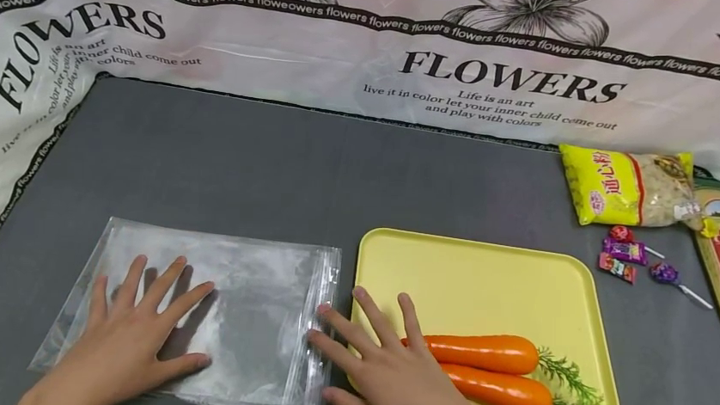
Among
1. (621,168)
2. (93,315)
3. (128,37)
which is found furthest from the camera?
(621,168)

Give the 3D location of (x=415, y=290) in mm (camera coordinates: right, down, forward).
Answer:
(65, 117, 511)

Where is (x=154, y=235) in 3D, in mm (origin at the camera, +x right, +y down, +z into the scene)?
(-267, 48, 523)

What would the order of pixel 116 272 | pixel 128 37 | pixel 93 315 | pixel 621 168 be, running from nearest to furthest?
pixel 93 315 < pixel 116 272 < pixel 128 37 < pixel 621 168

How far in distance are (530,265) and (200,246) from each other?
42.6 cm

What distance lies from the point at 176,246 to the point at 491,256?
0.406 metres

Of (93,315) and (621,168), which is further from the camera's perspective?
(621,168)

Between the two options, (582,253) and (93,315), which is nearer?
(93,315)

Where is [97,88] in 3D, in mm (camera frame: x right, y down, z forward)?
(-405, -195, 608)

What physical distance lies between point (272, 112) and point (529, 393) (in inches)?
20.95

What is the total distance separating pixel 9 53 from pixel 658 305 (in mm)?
861

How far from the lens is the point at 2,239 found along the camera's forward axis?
0.478m

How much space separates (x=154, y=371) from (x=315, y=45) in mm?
464

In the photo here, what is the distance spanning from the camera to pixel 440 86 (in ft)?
2.004

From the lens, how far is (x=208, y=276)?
1.702ft

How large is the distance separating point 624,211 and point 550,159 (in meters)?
0.128

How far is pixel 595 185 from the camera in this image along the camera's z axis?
617mm

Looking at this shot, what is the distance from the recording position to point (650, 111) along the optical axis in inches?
24.63

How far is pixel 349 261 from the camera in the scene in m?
0.535

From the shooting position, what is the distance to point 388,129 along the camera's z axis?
676 millimetres

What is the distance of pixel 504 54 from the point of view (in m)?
0.555

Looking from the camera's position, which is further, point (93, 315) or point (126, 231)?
point (126, 231)

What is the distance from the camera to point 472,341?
483 millimetres
